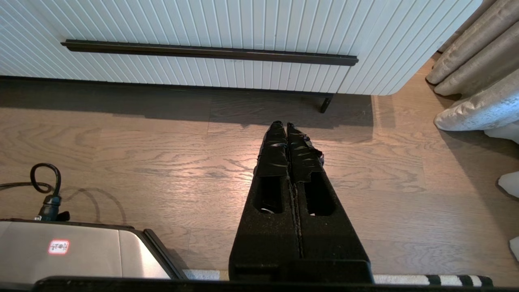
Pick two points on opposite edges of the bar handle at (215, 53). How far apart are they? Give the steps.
Physical size ≈ 59.9 cm
Endpoints: (62, 45), (358, 61)
Size in the image = √((358 - 62)² + (61 - 45)²) = 296 px
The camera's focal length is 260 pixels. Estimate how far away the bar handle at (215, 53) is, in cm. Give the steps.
Depth = focal length × physical size / size in the image = 260 × 59.9 / 296 = 52.6 cm
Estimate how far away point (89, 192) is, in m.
0.69
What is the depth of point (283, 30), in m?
0.48
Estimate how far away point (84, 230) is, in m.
0.42
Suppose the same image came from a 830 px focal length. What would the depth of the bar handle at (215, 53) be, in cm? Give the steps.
Depth = focal length × physical size / size in the image = 830 × 59.9 / 296 = 168.0 cm
